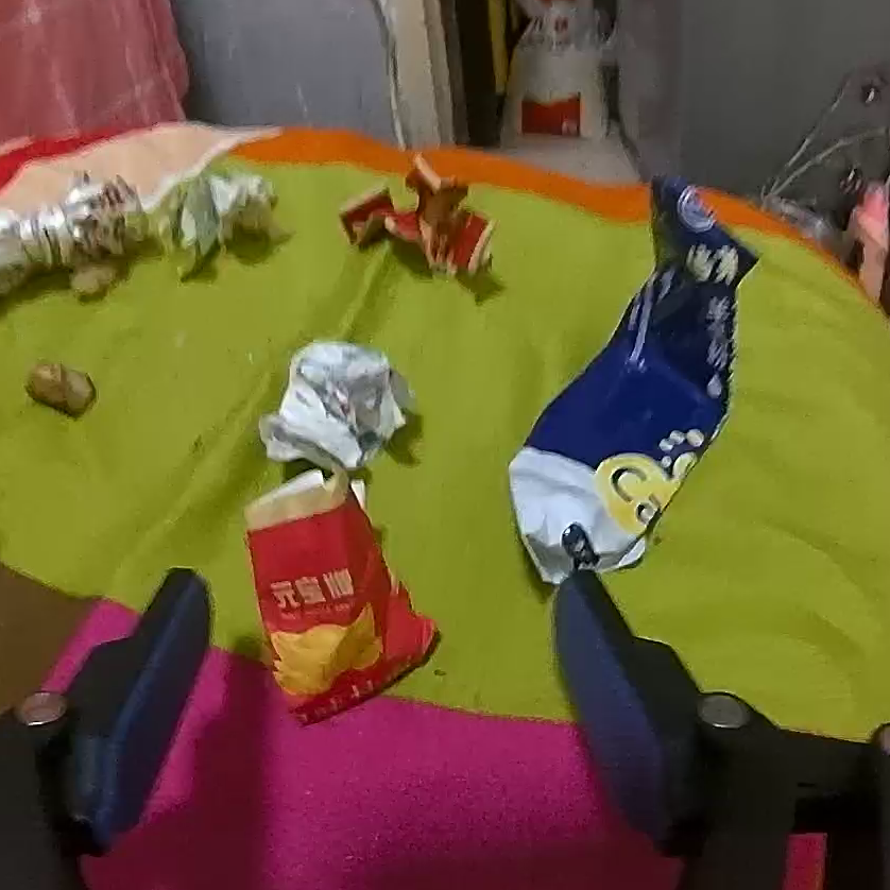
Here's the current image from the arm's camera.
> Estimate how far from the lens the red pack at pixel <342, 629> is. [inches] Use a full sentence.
The distance from the camera to the red pack at pixel <342, 629> is 4.6 inches.
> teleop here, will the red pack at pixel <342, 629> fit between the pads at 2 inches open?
yes
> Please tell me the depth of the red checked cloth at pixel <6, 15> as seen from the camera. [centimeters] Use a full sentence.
The z-distance from the camera to the red checked cloth at pixel <6, 15> is 34.5 centimeters.
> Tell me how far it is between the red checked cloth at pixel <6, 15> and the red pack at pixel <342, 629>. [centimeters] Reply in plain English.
Straight-line distance, the red checked cloth at pixel <6, 15> to the red pack at pixel <342, 629>: 46.8 centimeters.
